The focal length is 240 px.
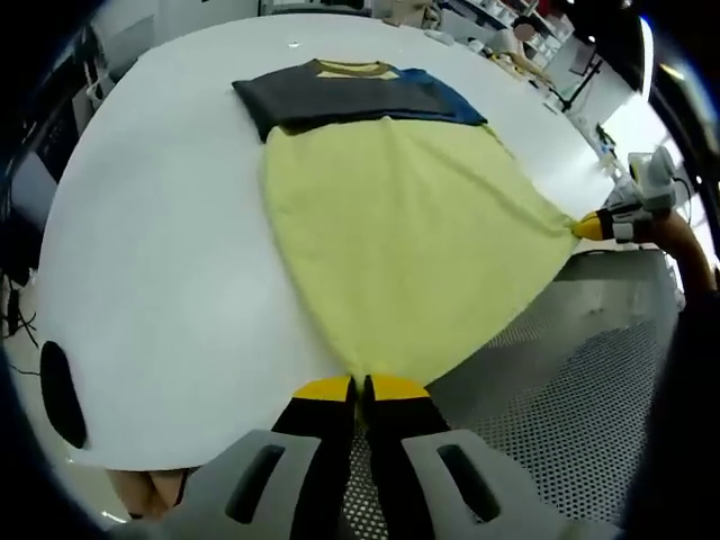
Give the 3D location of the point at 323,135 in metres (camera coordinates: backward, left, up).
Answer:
(-0.198, 0.039, 0.127)

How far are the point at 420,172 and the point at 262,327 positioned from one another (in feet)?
0.61

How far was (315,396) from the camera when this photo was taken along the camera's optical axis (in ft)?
0.28

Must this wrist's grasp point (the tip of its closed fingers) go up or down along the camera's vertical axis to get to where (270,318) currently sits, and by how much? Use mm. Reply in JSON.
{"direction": "up", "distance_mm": 21}

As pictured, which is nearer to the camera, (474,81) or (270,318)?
(270,318)

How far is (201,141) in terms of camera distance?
0.17 m

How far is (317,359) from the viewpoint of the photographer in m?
0.13

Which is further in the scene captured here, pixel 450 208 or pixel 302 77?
pixel 302 77

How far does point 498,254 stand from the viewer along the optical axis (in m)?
0.20

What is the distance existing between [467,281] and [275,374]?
0.15 m

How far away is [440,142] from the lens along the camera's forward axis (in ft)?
0.79

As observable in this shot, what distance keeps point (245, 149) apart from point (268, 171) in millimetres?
41

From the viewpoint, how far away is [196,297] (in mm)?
126

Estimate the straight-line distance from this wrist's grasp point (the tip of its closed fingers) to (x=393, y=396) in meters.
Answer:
0.04

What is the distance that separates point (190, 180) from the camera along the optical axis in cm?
15.1

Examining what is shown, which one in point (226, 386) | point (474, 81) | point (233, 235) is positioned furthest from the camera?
point (474, 81)

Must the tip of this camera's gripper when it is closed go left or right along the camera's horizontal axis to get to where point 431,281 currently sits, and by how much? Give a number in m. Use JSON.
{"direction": "right", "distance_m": 0.050}

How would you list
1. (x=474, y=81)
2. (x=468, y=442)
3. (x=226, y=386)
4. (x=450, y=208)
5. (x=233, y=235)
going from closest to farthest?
(x=468, y=442), (x=226, y=386), (x=233, y=235), (x=450, y=208), (x=474, y=81)

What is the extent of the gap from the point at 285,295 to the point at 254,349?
0.04 metres

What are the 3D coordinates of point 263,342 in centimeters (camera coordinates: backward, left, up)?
(-12.9, 6.0, -4.3)

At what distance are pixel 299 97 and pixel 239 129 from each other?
0.256ft

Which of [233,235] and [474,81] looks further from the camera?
[474,81]

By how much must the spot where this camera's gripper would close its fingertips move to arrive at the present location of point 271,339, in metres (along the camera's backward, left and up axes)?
(-0.006, 0.053, 0.009)

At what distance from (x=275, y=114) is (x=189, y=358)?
8.79 inches

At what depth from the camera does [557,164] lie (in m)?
0.36

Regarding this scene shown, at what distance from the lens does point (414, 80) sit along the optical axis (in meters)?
0.30

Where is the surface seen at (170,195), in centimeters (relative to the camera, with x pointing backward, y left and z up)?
(-14.2, 16.2, 6.3)
